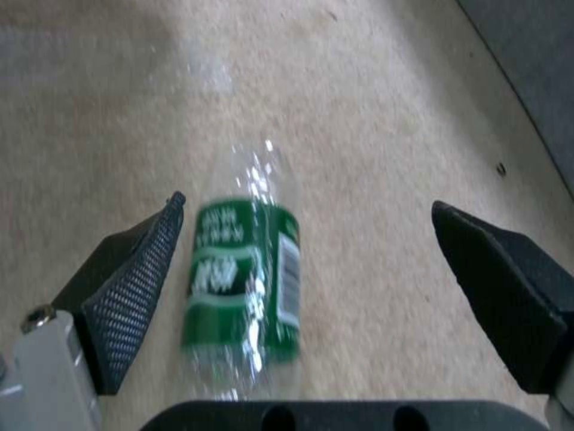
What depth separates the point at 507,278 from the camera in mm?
82

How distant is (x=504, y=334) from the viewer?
0.08m

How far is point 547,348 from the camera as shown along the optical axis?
70 millimetres

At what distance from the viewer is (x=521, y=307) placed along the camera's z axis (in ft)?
0.25

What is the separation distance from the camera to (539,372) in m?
0.07

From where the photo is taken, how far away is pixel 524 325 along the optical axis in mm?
76

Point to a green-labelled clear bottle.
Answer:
[249,281]
